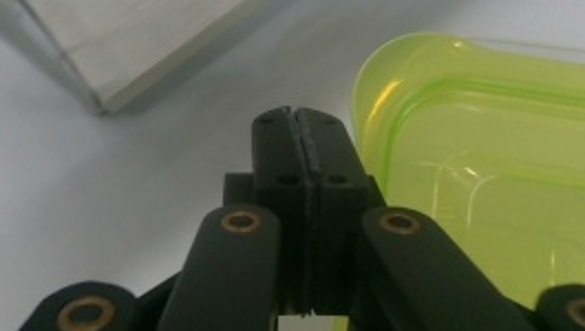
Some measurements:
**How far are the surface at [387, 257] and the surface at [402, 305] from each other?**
0.009 m

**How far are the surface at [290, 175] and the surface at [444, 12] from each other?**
0.099 m

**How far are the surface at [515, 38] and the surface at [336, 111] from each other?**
0.063 m

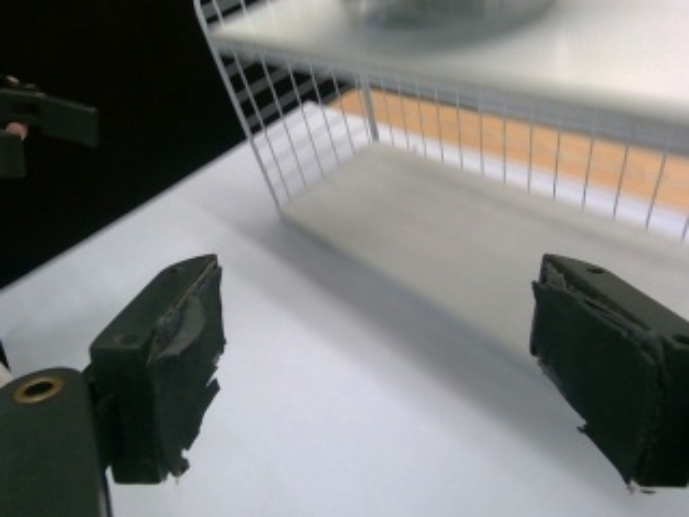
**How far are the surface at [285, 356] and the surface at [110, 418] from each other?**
0.319 m

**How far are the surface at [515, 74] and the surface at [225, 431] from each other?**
0.299 m

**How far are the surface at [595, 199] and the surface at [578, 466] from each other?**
0.229 m

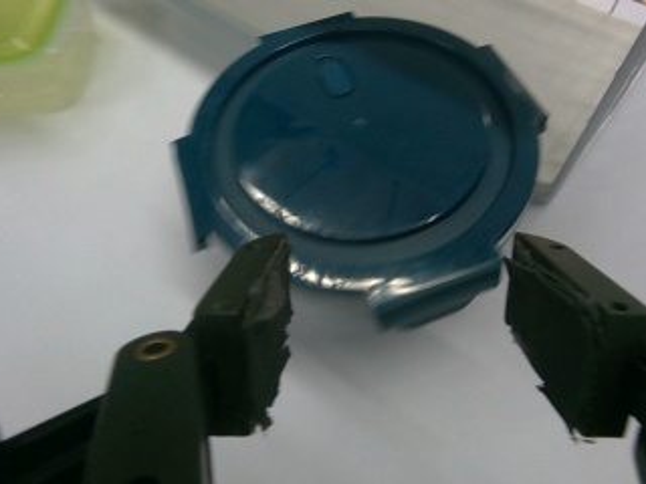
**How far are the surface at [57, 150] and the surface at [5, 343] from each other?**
0.124 m

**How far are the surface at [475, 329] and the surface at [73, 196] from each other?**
0.240 m

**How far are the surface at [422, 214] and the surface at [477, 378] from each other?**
0.088 m

